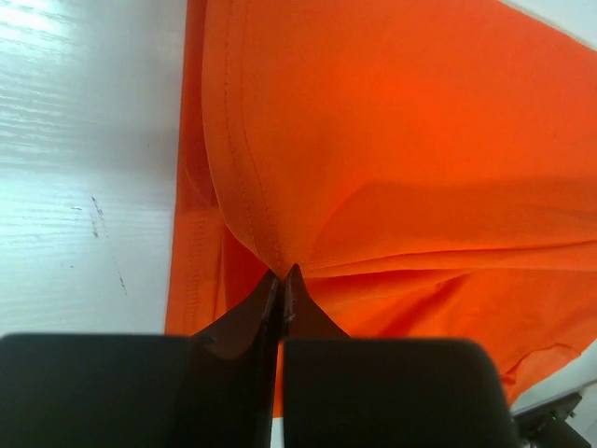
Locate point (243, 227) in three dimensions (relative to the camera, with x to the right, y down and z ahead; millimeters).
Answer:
(-25, 0, 167)

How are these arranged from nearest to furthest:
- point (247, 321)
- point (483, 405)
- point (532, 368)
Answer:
1. point (483, 405)
2. point (247, 321)
3. point (532, 368)

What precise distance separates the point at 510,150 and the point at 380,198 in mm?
103

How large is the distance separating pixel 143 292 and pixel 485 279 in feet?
0.865

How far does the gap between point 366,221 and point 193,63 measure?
0.390ft

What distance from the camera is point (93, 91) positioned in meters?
0.138

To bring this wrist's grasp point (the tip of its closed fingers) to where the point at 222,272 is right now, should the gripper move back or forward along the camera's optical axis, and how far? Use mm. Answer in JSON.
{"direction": "forward", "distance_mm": 39}

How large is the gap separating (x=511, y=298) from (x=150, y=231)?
0.324 metres

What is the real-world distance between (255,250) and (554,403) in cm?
65.2

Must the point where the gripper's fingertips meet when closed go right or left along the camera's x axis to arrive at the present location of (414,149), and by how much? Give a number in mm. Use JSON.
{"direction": "right", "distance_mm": 72}

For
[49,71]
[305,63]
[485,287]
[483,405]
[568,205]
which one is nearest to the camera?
[483,405]

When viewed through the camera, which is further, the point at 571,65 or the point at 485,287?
the point at 485,287

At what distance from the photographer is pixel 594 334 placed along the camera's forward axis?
1.456 feet

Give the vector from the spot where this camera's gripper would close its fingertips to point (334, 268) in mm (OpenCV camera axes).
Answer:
(26, 6, 56)

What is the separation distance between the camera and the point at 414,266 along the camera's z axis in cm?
23.3

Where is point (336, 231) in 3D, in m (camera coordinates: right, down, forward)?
(0.021, 0.002, 0.200)

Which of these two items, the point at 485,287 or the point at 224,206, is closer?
the point at 224,206

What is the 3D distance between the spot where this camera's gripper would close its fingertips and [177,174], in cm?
6.6

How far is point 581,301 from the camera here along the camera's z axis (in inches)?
15.88

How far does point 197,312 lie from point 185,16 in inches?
5.52

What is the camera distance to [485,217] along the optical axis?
24.6cm

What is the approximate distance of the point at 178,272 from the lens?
18.7 centimetres

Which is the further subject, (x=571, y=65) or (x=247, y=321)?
(x=571, y=65)

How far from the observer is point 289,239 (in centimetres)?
18.3

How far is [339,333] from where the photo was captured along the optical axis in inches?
3.35

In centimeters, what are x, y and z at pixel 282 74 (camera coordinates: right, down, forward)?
(-0.7, -6.8, 16.2)

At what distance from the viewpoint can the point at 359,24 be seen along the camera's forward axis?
0.534ft
